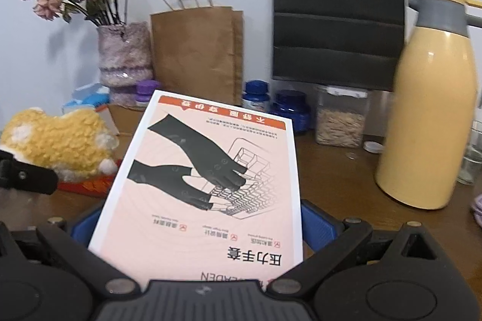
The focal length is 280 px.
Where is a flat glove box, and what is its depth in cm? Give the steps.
Location: (204, 186)
Endpoints: (115, 179), (299, 216)
Size in the image = √((299 - 115)² + (216 - 179)²) = 188 px
Real size ≈ 8.8 cm
Depth = focal length · real size / size in the image = 280 · 8.8 / 188 = 13.1 cm
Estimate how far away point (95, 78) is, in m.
0.795
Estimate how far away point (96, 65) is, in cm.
77.7
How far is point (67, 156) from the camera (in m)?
0.187
